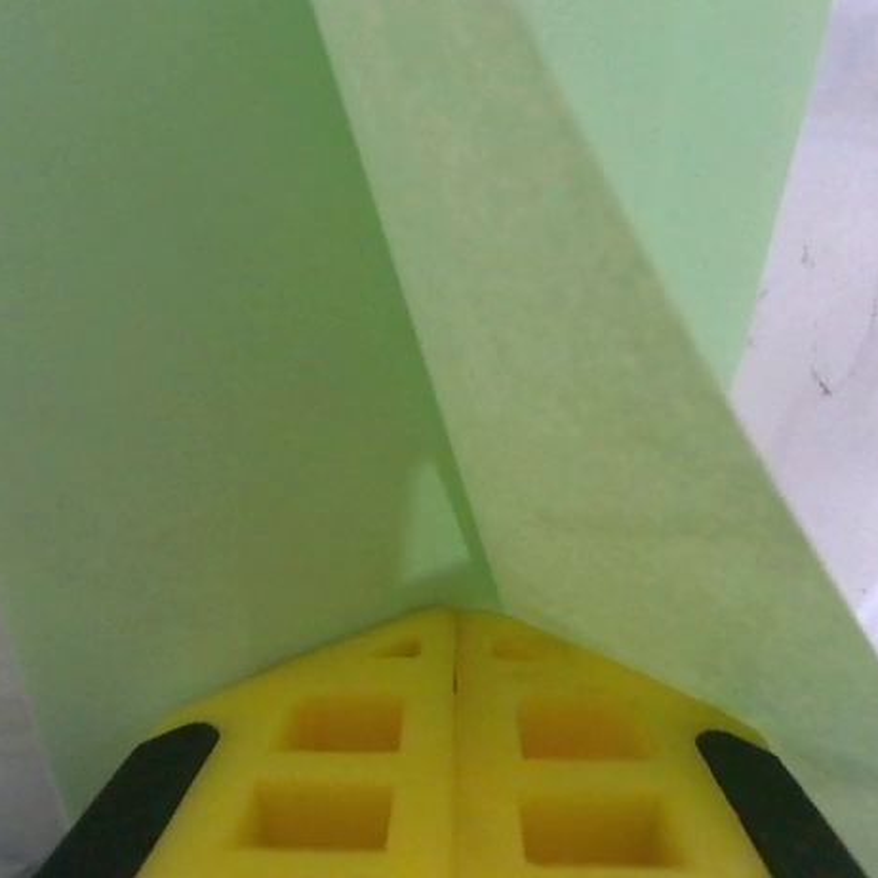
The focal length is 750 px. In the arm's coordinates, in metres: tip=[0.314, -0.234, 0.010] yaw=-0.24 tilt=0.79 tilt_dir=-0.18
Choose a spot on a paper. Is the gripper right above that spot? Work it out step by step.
Paper: pixel (185, 307)
Spot straight below the gripper: (455, 649)
Gap right in the picture ~ -0.028 m
Gap up in the picture ~ 0.052 m
Picture right, in the arm's axes = (cos(yaw), sin(yaw)) = (cos(-0.24), sin(-0.24)) = (0.971, -0.238)
Picture up, in the arm's axes = (-sin(yaw), cos(yaw)) = (0.238, 0.971)
Move = gap right * picture right + gap up * picture up = -0.028 * (0.971, -0.238) + 0.052 * (0.238, 0.971) = (-0.015, 0.057) m
Target = tip + move = (0.314, -0.234) + (-0.015, 0.057) = (0.299, -0.177) m
Distance to move = sqrt((-0.015)**2 + 0.057**2) = 0.059 m
Lined up (within 0.02 m)? 0.059 >= 0.02, so no
